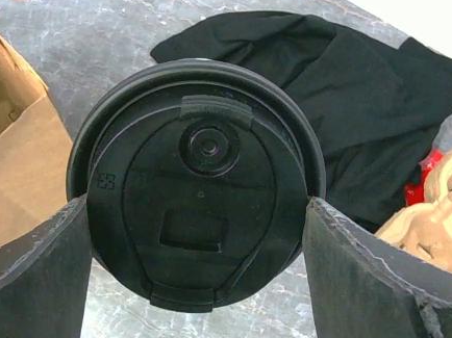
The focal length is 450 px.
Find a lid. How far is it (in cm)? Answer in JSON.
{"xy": [198, 170], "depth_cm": 14.0}
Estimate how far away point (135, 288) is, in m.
0.153
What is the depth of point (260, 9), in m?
0.631
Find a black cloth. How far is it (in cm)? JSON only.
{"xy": [376, 93], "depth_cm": 50.2}
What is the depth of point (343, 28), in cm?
52.9
